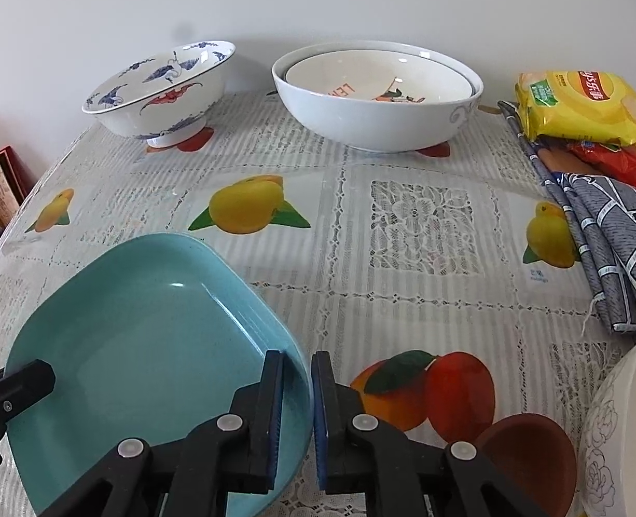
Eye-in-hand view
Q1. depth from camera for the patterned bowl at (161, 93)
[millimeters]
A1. 227 millimetres

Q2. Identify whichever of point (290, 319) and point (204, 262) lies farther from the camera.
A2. point (290, 319)

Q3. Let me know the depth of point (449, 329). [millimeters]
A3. 172 millimetres

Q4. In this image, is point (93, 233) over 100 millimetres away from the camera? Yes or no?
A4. yes

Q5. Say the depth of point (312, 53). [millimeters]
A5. 305 millimetres

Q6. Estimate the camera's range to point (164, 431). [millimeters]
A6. 117 millimetres

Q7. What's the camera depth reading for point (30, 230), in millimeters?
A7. 255 millimetres

